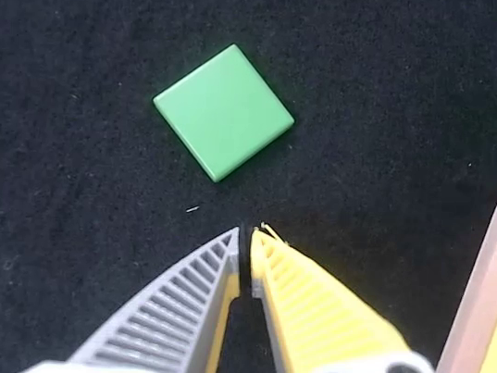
**Determine whether the green square seen at 223,114 is narrower than 2.2 centimeters.
A. No B. Yes**
A.

**Distance of the green square seen at 223,114 from the lens?
A. 31.5 centimeters B. 14.4 centimeters**
B.

